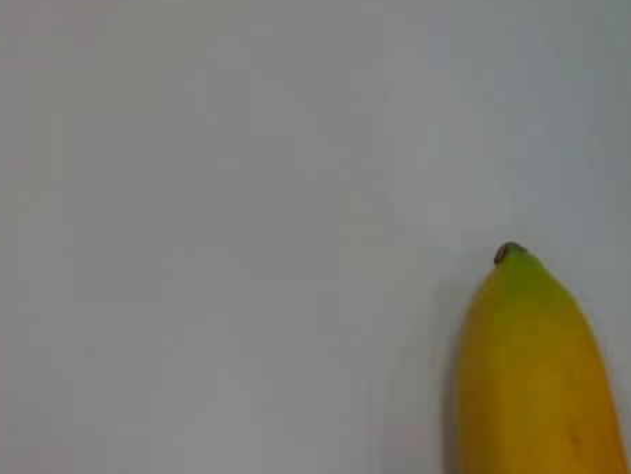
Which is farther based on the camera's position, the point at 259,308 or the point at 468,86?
the point at 468,86

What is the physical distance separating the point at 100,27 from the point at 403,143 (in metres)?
0.100

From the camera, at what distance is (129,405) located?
0.210 meters

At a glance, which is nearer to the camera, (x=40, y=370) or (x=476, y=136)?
(x=40, y=370)

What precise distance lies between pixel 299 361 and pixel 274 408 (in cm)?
1.4

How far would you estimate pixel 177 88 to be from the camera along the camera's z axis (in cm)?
25.4

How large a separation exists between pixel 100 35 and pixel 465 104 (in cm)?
11.5

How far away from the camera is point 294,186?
24.2 centimetres

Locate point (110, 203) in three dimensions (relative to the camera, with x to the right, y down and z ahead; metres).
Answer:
(-0.057, -0.009, 0.234)

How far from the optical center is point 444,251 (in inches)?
9.38

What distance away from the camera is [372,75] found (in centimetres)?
26.4

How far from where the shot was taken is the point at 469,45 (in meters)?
0.275

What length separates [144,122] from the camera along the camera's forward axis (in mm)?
247

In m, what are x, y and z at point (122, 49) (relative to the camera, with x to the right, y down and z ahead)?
(-0.059, -0.057, 0.259)

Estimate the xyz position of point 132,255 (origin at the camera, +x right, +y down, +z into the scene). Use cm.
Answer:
(-4.9, 0.5, 22.8)

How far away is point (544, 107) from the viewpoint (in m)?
0.268

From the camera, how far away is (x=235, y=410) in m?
0.211

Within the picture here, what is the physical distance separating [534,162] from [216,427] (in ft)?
0.410

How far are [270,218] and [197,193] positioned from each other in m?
0.022

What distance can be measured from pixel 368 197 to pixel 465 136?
3.9cm

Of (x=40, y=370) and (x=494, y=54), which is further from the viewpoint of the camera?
(x=494, y=54)
